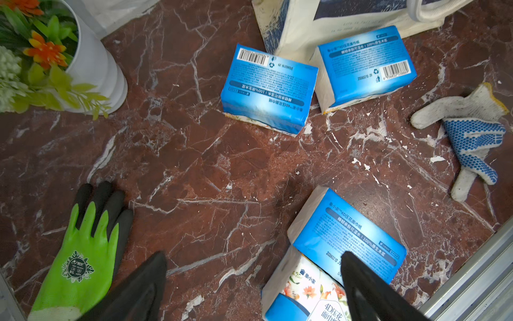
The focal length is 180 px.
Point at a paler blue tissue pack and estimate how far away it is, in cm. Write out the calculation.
Location: (268, 90)
Edge pixels: (227, 78), (310, 103)
Size in pixels = √((310 - 227)² + (103 - 78)²) = 87 px
Real size ≈ 12.7 cm
Distance from the camera = focal length × real size / size in pixels = 180 × 12.7 / 87 = 26.3 cm
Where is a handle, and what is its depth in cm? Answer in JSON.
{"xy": [421, 15], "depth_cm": 22.6}
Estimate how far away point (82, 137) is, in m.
0.320
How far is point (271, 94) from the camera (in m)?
0.262
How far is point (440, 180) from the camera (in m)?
0.327
